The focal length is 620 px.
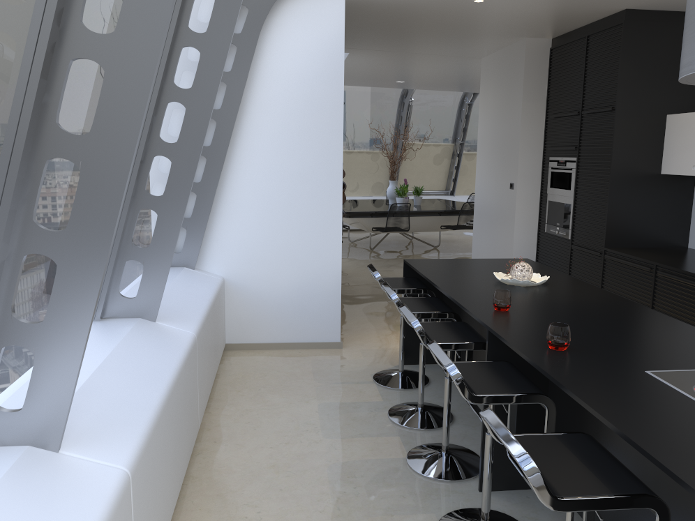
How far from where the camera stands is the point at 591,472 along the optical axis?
5.96 feet

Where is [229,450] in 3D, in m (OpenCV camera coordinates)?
(-0.66, 1.07, 3.47)

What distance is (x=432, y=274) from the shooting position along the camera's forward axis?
4205mm

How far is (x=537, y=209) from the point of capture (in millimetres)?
6924

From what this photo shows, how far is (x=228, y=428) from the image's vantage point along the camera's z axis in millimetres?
3756

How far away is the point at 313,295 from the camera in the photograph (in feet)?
17.2

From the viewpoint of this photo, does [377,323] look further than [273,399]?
Yes

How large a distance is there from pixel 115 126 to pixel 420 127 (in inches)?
485

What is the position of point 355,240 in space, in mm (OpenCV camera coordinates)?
(151, -369, 11681)

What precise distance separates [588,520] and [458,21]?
489 centimetres

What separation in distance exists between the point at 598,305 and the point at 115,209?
2.62 meters

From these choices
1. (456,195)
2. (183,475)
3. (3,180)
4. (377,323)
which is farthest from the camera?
(456,195)

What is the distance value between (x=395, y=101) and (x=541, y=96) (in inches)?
265

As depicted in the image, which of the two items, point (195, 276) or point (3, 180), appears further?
point (195, 276)

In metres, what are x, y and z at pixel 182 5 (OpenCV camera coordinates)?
(-0.85, -1.32, 3.20)

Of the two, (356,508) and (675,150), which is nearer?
(356,508)

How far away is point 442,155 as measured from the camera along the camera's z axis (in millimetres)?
14067

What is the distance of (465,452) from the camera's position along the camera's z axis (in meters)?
3.43

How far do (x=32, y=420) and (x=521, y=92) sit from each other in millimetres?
6030

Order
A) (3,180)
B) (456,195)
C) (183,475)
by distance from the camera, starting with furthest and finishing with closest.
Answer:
(456,195) → (183,475) → (3,180)

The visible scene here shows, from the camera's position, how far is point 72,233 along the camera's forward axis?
1855mm

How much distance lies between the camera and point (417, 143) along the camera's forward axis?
13.7 meters

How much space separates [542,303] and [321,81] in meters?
2.60
